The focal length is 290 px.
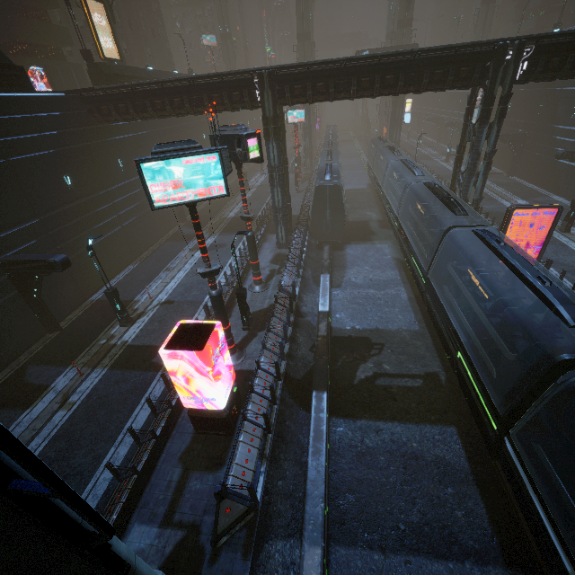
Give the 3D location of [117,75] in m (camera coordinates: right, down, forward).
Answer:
(-13.81, -17.24, 23.33)

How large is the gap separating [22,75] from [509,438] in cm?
2785

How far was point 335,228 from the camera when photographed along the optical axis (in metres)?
24.0

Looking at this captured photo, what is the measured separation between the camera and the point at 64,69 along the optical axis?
2970 cm

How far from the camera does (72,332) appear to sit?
55.9ft

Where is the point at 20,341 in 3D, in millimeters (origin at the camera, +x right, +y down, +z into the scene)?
(-14722, 2994, 15836)

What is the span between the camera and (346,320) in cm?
1756

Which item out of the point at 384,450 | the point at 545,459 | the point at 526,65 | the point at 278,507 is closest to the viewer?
the point at 545,459

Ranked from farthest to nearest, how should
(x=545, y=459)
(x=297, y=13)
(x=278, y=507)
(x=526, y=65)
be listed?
(x=297, y=13) → (x=526, y=65) → (x=278, y=507) → (x=545, y=459)

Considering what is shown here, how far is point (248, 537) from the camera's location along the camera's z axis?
27.3 feet

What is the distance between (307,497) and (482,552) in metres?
5.24

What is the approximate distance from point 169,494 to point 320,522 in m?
4.93

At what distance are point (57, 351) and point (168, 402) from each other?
9.33 metres

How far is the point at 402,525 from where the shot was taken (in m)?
9.12

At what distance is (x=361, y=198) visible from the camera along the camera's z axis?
3750 cm

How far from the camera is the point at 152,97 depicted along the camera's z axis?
18922 mm

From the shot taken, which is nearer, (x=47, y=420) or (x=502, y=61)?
(x=47, y=420)

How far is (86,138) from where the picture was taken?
1988 cm

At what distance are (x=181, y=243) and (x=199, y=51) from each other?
7447 cm

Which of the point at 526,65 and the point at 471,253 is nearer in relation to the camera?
the point at 471,253

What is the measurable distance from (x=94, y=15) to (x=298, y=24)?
32952 mm

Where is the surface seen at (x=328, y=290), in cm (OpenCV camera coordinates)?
(272, 21, 1911)

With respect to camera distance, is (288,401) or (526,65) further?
(526,65)
